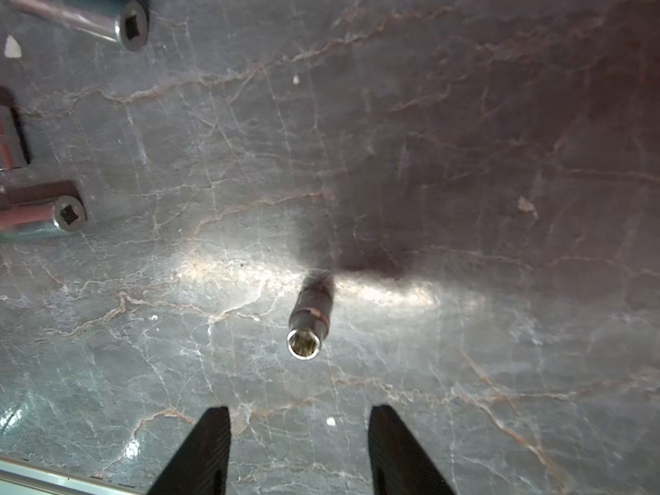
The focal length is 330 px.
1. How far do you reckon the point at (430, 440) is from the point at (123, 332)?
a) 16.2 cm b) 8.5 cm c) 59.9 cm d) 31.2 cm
a
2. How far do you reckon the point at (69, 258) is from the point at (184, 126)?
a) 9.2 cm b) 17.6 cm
a
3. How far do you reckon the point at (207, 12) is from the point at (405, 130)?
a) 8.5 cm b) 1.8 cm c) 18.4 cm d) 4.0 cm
a
